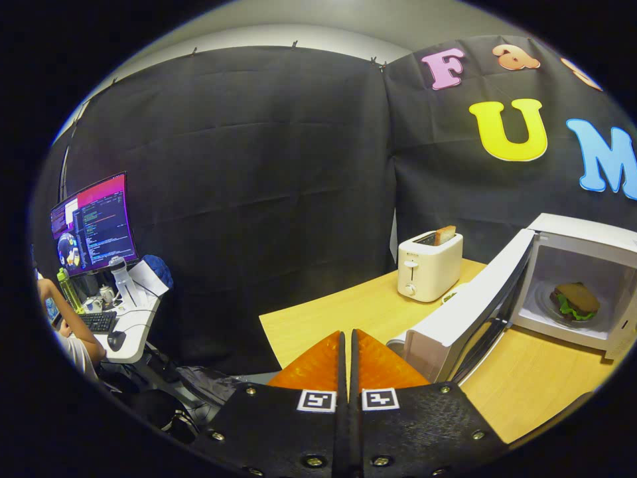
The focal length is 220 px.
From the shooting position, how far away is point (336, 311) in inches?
20.75

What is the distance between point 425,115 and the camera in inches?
31.74

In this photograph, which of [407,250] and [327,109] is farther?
[327,109]

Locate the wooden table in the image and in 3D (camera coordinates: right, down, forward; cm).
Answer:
(330, 315), at (2.6, 21.8, 51.3)

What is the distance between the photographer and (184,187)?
71.4 centimetres

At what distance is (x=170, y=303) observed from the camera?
782 millimetres

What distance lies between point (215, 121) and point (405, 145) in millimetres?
918

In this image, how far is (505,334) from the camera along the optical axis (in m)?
0.28

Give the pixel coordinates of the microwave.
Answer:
[588, 286]

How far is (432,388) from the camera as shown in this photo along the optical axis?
0.187 ft

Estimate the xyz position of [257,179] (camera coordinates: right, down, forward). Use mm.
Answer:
(-247, -270, 818)

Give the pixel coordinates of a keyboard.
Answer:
[97, 320]

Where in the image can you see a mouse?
(115, 339)

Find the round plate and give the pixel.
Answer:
(545,306)

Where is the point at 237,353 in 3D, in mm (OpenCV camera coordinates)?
(-450, 672, 938)

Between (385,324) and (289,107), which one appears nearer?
(385,324)

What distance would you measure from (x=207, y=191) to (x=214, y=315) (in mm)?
618

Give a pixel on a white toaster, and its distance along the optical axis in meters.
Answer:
(428, 267), 0.478 meters

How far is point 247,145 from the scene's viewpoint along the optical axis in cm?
76.3

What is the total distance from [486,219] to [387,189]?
512mm

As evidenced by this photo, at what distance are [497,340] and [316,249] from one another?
807mm

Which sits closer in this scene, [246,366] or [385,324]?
[385,324]

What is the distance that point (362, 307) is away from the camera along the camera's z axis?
53.0cm
